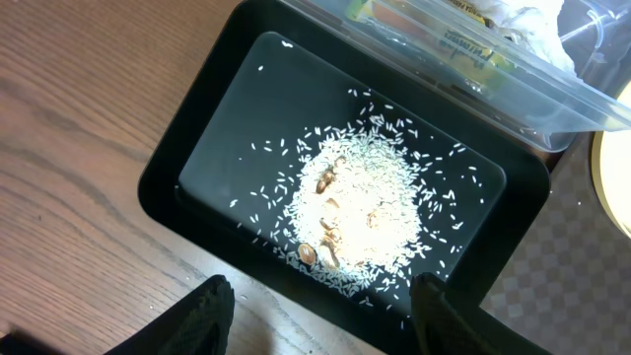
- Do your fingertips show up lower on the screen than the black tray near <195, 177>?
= yes
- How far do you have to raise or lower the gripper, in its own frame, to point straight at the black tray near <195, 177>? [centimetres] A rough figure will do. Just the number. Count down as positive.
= 5
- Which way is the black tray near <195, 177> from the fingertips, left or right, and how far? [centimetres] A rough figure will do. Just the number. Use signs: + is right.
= -11
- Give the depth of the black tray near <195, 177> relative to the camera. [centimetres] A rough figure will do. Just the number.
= 28
